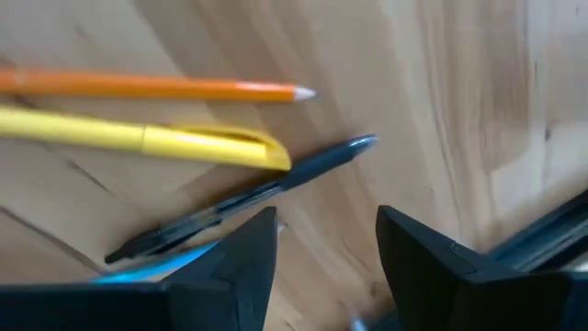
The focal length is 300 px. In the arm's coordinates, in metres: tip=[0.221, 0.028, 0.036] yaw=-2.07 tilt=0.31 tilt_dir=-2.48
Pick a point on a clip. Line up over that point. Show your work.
Clip: at (147, 138)
Where the gripper would land: (295, 163)
Offset right in the image ≈ -0.061 m
Offset up in the image ≈ 0.022 m
Image right, in the arm's axes = (cos(yaw), sin(yaw)) = (cos(-2.07), sin(-2.07)) = (-0.479, -0.878)
Image up, in the arm's axes = (-sin(yaw), cos(yaw)) = (0.878, -0.479)
Move = offset right * image right + offset up * image up = -0.061 * (-0.479, -0.878) + 0.022 * (0.878, -0.479) = (0.049, 0.043) m
Goal = tip + move = (0.221, 0.028) + (0.049, 0.043) = (0.270, 0.071) m
Distance to move = sqrt(0.049^2 + 0.043^2) = 0.065 m
Already lined up (within 0.02 m)? 0.065 >= 0.02, so no
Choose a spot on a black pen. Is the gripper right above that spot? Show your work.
Black pen: at (248, 199)
Where the gripper would land: (295, 163)
Offset right in the image ≈ -0.024 m
Offset up in the image ≈ -0.017 m
Image right, in the arm's axes = (cos(yaw), sin(yaw)) = (cos(-2.07), sin(-2.07)) = (-0.479, -0.878)
Image up, in the arm's axes = (-sin(yaw), cos(yaw)) = (0.878, -0.479)
Move = offset right * image right + offset up * image up = -0.024 * (-0.479, -0.878) + (-0.017) * (0.878, -0.479) = (-0.003, 0.029) m
Goal = tip + move = (0.221, 0.028) + (-0.003, 0.029) = (0.218, 0.057) m
Distance to move = sqrt((-0.003)^2 + 0.029^2) = 0.029 m
Lined up (within 0.02 m)? 0.029 >= 0.02, so no
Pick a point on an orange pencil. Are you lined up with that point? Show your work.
Orange pencil: at (157, 87)
Where the gripper would land: (295, 163)
Offset right in the image ≈ -0.054 m
Offset up in the image ≈ 0.041 m
Image right, in the arm's axes = (cos(yaw), sin(yaw)) = (cos(-2.07), sin(-2.07)) = (-0.479, -0.878)
Image up, in the arm's axes = (-sin(yaw), cos(yaw)) = (0.878, -0.479)
Move = offset right * image right + offset up * image up = -0.054 * (-0.479, -0.878) + 0.041 * (0.878, -0.479) = (0.062, 0.028) m
Goal = tip + move = (0.221, 0.028) + (0.062, 0.028) = (0.283, 0.056) m
Distance to move = sqrt(0.062^2 + 0.028^2) = 0.068 m
Lined up (within 0.02 m)? 0.068 >= 0.02, so no
